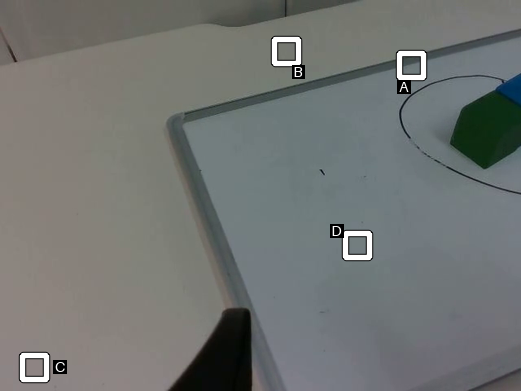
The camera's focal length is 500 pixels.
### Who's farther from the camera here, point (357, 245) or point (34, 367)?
Point (357, 245) is deeper.

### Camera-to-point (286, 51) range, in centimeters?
68.5 cm from the camera.

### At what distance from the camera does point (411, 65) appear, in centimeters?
It's about 65.0 cm away.

